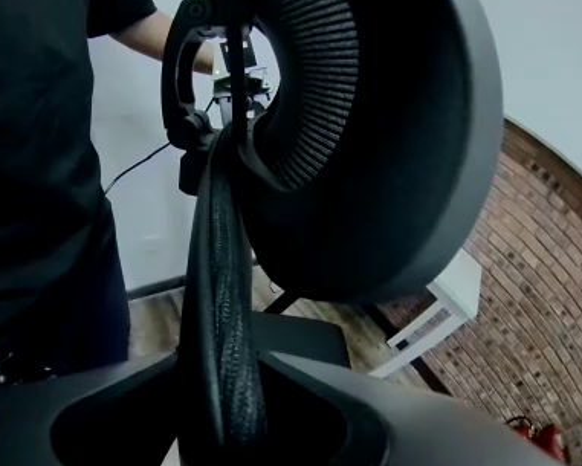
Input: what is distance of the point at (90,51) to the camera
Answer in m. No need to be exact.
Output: 0.36 metres
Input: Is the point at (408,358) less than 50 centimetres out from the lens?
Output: No
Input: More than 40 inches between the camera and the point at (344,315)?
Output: Yes
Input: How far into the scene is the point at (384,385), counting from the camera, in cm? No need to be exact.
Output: 8 centimetres
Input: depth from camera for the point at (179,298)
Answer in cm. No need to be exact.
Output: 109 centimetres
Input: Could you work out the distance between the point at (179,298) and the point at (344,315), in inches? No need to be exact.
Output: 44 inches
